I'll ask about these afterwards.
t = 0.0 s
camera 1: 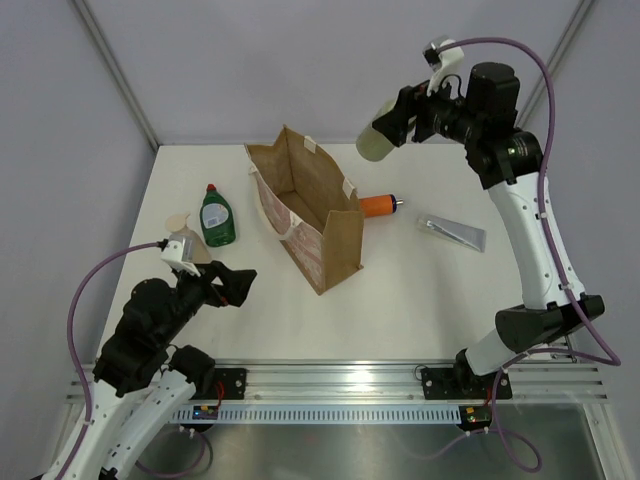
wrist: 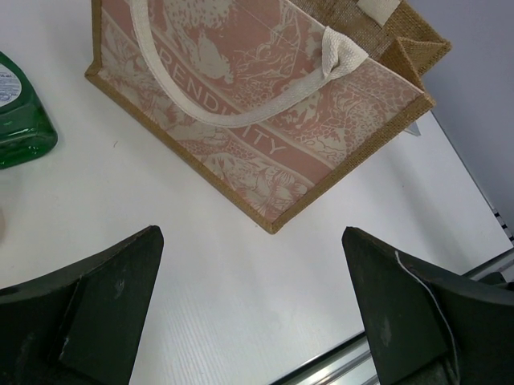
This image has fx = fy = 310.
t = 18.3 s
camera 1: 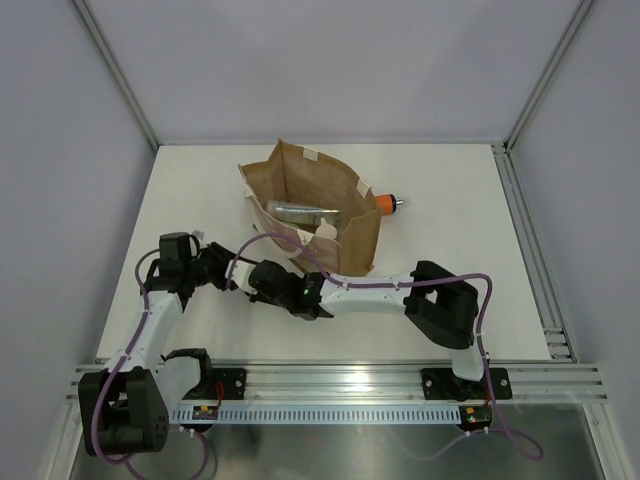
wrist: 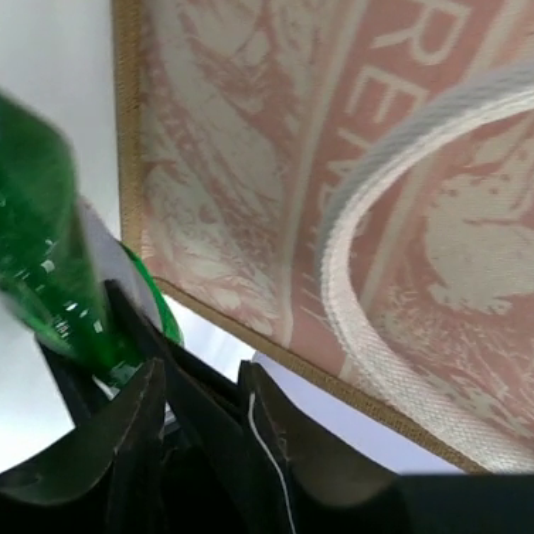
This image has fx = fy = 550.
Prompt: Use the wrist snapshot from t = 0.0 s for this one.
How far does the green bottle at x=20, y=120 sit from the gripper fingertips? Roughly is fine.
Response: 12 in

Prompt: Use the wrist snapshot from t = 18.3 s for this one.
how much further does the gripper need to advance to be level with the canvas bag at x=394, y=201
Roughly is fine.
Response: 2 in

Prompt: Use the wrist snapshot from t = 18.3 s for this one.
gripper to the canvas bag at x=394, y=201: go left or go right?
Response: Right

